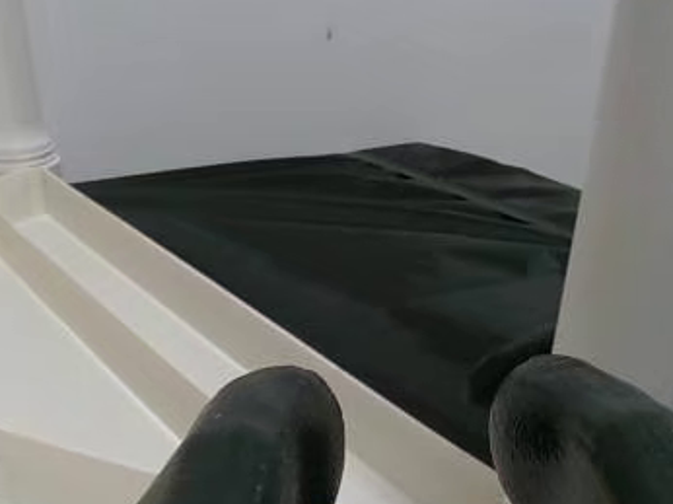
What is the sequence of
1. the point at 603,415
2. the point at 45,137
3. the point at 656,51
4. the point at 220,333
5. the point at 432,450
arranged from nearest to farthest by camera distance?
the point at 603,415, the point at 656,51, the point at 432,450, the point at 220,333, the point at 45,137

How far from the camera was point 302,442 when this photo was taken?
3.19 inches

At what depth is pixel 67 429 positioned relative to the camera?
26.6 centimetres

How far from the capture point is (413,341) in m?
0.37

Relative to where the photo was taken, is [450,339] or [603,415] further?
[450,339]

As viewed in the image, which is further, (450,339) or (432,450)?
(450,339)

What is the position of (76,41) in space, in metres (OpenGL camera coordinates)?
(-0.170, 0.136, -0.540)

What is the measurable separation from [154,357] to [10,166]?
0.801 feet

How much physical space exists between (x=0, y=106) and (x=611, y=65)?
42.3 centimetres

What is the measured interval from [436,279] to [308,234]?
0.10 meters

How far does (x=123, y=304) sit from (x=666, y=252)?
0.26 meters

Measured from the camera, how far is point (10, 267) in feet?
1.29

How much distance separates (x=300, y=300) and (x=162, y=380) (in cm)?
13.1

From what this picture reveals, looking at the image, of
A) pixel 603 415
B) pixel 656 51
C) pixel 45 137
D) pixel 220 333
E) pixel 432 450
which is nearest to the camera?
pixel 603 415

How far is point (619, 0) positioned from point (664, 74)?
1.7 centimetres

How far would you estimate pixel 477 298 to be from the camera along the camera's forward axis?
0.41 m

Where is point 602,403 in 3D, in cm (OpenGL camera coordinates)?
(2.6, -1.5, -7.8)

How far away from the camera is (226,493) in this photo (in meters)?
0.07

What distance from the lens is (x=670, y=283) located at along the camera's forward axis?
165 mm

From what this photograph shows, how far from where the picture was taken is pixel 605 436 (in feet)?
0.23

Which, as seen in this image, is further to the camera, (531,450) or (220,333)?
(220,333)

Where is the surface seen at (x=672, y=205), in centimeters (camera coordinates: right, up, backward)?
(6.6, 0.9, -15.8)

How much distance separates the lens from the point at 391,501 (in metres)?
0.25
